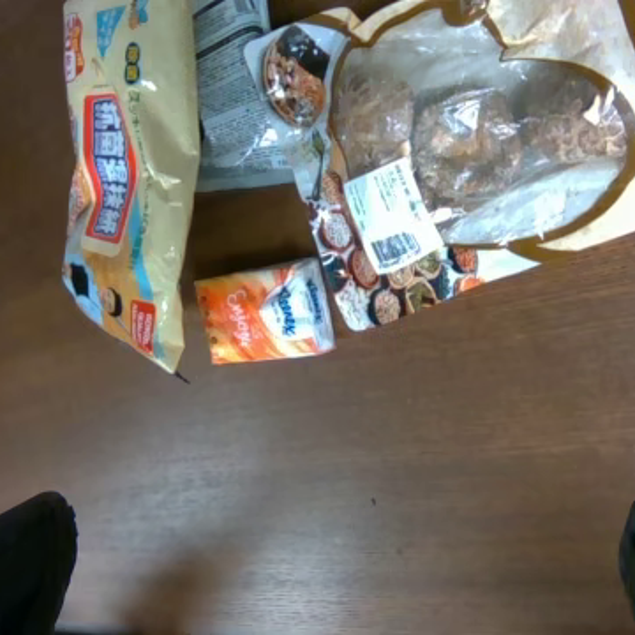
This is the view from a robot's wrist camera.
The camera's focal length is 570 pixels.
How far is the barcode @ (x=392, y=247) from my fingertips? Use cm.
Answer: 20.4
